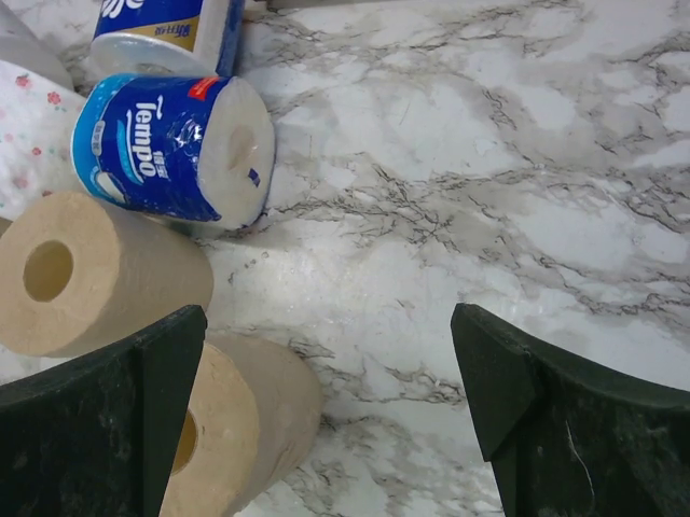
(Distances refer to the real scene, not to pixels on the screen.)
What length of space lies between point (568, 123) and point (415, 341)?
0.646 ft

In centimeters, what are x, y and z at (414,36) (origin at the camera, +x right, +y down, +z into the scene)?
(5.7, -18.9, 35.5)

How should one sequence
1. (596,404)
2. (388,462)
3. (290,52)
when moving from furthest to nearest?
(290,52) > (388,462) > (596,404)

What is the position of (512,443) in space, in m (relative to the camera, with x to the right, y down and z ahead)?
(0.039, 0.043, 0.099)

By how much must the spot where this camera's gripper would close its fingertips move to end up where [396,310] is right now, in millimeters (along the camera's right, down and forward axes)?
(44, 19, 169)

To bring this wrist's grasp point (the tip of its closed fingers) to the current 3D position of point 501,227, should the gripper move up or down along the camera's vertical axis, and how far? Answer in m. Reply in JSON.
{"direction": "up", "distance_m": 0.042}

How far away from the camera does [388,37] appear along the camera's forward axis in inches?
14.23

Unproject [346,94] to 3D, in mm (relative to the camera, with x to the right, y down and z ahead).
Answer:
(0, -142, 362)

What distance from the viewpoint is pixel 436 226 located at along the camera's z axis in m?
0.322

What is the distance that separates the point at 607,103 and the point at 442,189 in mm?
132

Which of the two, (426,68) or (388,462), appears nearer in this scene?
(388,462)

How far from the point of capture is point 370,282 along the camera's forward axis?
1.074 ft

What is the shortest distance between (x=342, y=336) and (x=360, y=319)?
1.9 cm

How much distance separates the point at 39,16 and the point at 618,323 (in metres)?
0.656

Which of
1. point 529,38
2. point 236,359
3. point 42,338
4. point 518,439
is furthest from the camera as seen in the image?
point 529,38

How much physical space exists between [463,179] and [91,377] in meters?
0.290

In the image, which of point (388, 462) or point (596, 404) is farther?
point (388, 462)

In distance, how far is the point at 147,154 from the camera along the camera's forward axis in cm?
28.0

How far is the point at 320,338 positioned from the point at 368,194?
0.120 metres

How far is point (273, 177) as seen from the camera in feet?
1.200

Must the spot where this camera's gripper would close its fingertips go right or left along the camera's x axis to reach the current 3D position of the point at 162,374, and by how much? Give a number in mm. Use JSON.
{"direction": "left", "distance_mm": 43}

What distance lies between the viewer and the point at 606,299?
283mm

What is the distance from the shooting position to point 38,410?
0.068 meters

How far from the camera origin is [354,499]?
30.2 cm

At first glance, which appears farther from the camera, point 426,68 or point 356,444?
point 426,68

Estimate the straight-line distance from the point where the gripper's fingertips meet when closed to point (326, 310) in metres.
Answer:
0.185

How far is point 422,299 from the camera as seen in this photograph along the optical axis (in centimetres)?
31.5
